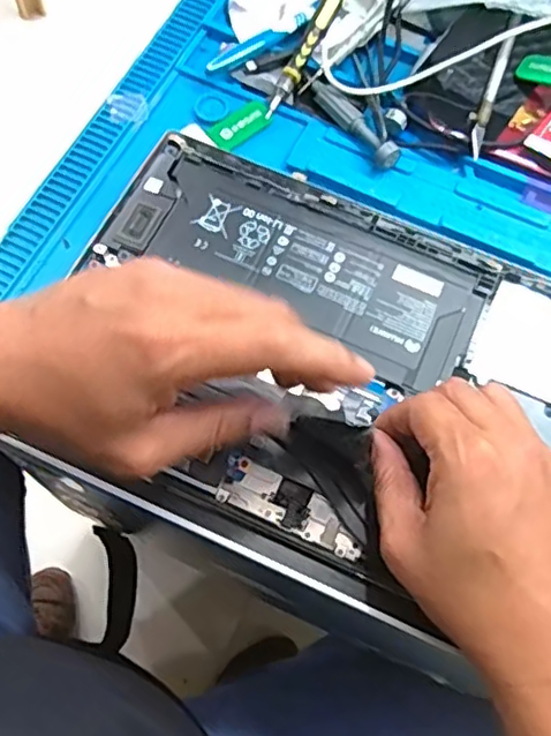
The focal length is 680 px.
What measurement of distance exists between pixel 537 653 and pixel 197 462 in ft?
0.622

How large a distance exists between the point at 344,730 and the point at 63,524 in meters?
0.649

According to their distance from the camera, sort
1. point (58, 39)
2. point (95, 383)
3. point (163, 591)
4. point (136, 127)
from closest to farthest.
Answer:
point (95, 383) < point (136, 127) < point (163, 591) < point (58, 39)

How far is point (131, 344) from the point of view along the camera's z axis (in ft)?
0.861

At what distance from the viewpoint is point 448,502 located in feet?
0.950

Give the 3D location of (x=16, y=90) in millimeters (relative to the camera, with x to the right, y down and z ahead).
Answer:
(-621, -665, 1623)

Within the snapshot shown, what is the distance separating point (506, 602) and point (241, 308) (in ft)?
0.526

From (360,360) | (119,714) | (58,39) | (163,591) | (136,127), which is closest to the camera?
(360,360)

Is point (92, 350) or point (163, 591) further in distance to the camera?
point (163, 591)

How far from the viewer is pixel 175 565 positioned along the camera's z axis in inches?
42.16

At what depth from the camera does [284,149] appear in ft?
1.508

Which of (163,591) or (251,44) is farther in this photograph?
(163,591)

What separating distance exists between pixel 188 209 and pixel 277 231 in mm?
59

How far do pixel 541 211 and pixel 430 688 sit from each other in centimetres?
35.2

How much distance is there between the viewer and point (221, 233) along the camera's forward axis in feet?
1.400

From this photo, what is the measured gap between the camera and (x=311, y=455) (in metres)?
0.379

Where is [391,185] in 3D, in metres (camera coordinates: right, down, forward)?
(0.077, -0.122, 0.449)

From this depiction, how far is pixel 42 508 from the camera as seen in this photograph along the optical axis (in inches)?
40.50

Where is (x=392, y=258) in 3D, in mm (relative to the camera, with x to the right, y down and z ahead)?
(74, -69, 425)

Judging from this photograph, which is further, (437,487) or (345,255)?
(345,255)

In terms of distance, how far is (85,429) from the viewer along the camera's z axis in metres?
0.278

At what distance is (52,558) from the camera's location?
103.0cm

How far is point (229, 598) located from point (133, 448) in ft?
2.679
